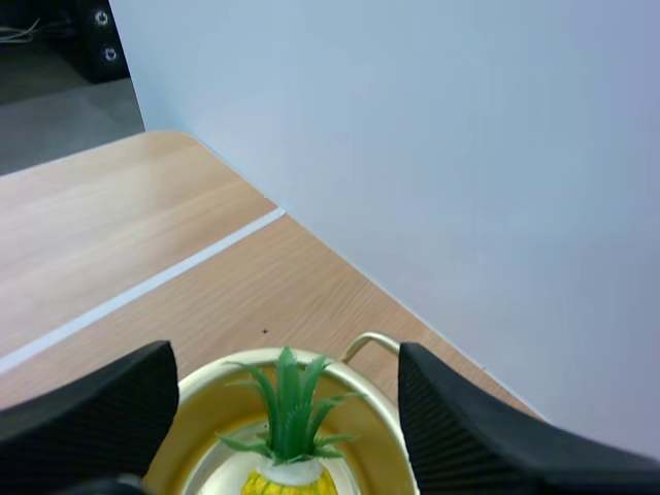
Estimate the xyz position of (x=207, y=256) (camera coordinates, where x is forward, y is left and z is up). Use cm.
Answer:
(39.5, 12.3, -0.4)

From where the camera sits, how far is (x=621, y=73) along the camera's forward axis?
0.180m

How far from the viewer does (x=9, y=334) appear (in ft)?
1.016

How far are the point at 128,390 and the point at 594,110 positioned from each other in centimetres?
22.8

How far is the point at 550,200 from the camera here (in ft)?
0.768

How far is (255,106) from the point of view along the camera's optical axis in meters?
0.399

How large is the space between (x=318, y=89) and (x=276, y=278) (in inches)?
6.96

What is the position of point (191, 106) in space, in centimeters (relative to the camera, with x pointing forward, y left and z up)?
(49.6, 17.6, 18.1)

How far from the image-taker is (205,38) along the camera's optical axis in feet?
1.316

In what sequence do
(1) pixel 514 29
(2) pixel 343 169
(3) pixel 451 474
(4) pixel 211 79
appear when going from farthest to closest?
1. (4) pixel 211 79
2. (2) pixel 343 169
3. (1) pixel 514 29
4. (3) pixel 451 474

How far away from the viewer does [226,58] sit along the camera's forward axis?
1.292 ft

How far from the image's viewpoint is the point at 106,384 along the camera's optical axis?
0.268ft

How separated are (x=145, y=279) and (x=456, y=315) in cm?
27.9

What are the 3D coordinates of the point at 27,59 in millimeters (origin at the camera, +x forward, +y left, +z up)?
(1961, 1510, 953)

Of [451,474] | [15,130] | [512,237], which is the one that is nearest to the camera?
[451,474]

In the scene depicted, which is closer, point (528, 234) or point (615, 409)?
point (528, 234)

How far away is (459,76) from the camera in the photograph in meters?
0.235

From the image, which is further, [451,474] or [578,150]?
[578,150]

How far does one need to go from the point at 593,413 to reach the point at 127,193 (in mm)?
479

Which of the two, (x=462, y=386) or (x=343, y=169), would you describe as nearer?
(x=462, y=386)

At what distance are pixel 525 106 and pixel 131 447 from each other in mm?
233

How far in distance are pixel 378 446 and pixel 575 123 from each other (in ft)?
0.699

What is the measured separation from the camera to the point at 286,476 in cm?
18.3
